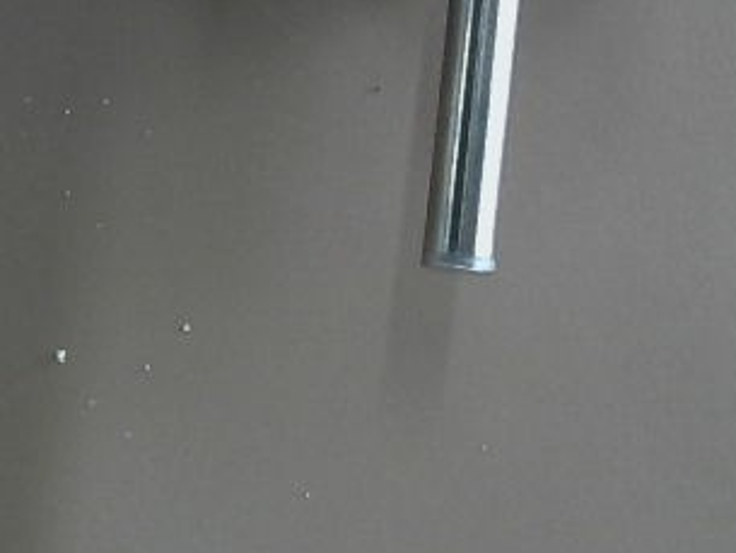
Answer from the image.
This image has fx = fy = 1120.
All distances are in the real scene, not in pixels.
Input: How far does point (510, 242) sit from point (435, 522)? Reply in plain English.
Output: My estimate is 0.087 metres.
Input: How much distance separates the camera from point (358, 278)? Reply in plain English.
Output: 0.333 metres or so.
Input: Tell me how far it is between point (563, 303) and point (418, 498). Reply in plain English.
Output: I'd say 0.073 metres.
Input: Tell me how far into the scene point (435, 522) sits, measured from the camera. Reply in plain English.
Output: Depth: 0.341 metres.
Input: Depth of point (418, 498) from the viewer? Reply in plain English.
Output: 0.340 metres or so.
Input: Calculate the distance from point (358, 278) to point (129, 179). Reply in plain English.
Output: approx 0.074 metres
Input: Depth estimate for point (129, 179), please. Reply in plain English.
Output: Somewhere near 0.323 metres.
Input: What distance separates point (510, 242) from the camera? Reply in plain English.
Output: Around 0.338 metres.
